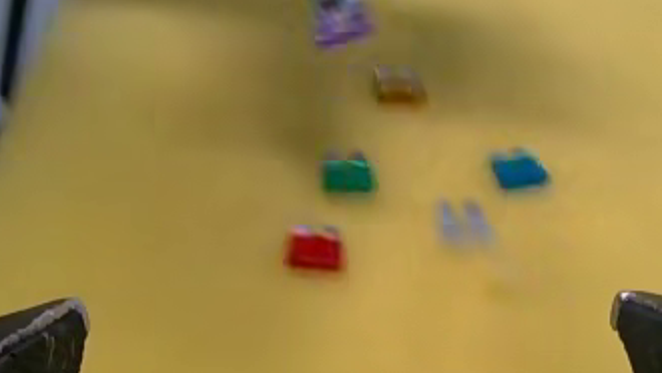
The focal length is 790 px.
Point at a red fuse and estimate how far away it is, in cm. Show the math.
Location: (311, 247)
Edges: (287, 248), (342, 248)
Span in the image = 342 − 287 = 55 px
True span ≈ 1.7 cm
Depth = focal length × true span / span in the image = 790 × 1.7 / 55 = 24.4 cm
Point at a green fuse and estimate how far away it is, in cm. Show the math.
Location: (348, 175)
Edges: (323, 172), (374, 172)
Span in the image = 374 − 323 = 51 px
True span ≈ 1.7 cm
Depth = focal length × true span / span in the image = 790 × 1.7 / 51 = 26.3 cm
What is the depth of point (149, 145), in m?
0.278
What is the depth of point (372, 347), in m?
0.233
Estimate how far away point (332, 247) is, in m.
0.249
